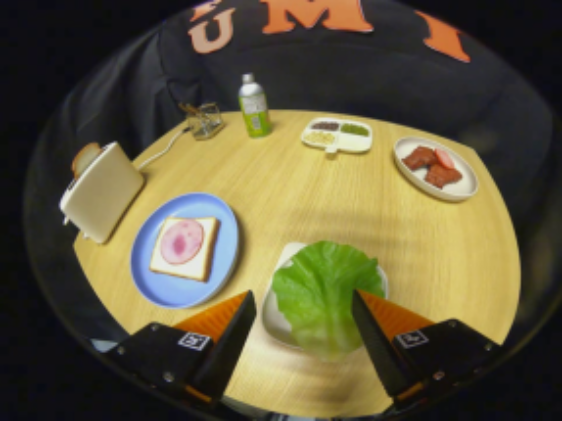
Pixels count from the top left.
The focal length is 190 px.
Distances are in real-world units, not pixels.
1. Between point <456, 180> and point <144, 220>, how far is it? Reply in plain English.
My estimate is 658 millimetres.
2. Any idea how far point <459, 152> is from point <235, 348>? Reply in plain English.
678 millimetres or so.
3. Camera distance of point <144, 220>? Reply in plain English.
Roughly 336 millimetres from the viewpoint.
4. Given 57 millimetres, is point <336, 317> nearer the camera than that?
No.
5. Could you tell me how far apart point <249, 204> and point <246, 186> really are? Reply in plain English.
Straight line: 52 millimetres.
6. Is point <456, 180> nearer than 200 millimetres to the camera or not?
No.
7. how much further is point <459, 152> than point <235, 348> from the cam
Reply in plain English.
Approximately 269 millimetres.
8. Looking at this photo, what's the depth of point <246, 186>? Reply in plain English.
Close to 351 millimetres.
